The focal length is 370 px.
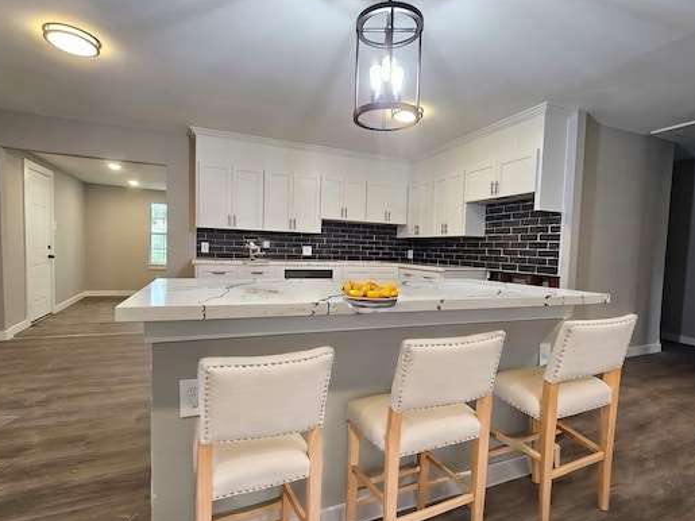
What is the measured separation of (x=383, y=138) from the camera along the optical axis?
14.5 feet

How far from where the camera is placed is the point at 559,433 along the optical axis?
2.27 meters

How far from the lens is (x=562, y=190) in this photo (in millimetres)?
3428

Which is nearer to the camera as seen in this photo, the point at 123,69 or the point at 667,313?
the point at 123,69

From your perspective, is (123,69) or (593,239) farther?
(593,239)

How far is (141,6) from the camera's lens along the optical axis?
2.05 metres

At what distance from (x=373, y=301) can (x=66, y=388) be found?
2935 mm

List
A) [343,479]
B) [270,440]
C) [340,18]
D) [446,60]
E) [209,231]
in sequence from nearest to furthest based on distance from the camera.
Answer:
[270,440]
[343,479]
[340,18]
[446,60]
[209,231]

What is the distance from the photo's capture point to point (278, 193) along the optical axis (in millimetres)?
4585

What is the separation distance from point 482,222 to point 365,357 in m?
3.23

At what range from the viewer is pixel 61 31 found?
2277mm

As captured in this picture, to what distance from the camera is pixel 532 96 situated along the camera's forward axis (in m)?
3.05

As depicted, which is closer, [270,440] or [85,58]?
[270,440]

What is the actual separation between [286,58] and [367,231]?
3143mm

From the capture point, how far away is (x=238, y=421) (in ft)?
3.29

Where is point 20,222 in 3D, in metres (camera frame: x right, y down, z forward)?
(-3.97, -0.46, 4.54)

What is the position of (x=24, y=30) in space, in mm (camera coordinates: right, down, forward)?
(-1998, -1422, 2336)

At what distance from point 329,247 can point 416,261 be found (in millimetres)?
1334

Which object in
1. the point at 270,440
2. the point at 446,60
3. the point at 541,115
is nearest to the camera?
the point at 270,440

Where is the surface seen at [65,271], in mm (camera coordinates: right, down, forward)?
(-4788, 204, 6322)

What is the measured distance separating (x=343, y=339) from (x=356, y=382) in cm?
20

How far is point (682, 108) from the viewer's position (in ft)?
10.7

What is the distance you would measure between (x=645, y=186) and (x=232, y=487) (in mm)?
4877
